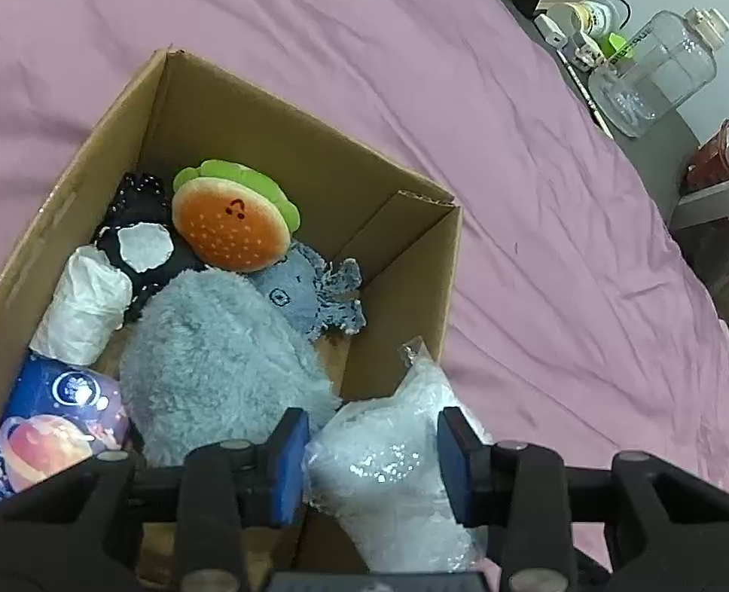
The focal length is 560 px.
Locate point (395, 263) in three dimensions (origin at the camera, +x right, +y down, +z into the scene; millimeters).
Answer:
(16, -16, 286)

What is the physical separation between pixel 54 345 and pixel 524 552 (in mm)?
186

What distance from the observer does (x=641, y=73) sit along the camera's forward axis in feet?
2.134

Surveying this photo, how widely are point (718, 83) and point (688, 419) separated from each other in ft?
2.473

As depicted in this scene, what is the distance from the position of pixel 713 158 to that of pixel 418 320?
0.727 metres

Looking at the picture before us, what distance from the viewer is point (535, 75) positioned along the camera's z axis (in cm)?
54.0

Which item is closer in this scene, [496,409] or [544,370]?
[496,409]

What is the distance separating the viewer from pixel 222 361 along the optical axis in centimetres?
18.2

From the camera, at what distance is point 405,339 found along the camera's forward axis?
240 millimetres

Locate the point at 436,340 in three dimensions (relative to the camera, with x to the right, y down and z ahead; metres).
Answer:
(0.028, 0.017, 0.216)

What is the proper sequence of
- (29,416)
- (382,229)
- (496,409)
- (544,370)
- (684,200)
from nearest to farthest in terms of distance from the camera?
1. (29,416)
2. (382,229)
3. (496,409)
4. (544,370)
5. (684,200)

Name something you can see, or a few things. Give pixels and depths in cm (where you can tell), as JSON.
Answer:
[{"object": "crinkly clear plastic bag", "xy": [399, 462]}, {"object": "white roll", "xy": [86, 300], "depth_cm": 19.5}, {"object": "wrinkled pink bed", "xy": [531, 236], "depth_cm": 43.9}, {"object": "fuzzy grey-blue plush", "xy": [222, 364], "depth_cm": 18.2}, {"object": "round burger plush", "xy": [233, 221], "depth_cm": 24.7}, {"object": "cardboard box", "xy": [26, 267], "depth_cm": 16.3}]

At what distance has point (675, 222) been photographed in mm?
783

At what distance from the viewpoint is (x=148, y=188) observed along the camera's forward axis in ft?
0.837

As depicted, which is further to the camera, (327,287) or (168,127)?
(327,287)

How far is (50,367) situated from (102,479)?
13.8 centimetres

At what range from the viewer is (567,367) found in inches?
15.60

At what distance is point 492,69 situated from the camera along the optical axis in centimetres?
50.7
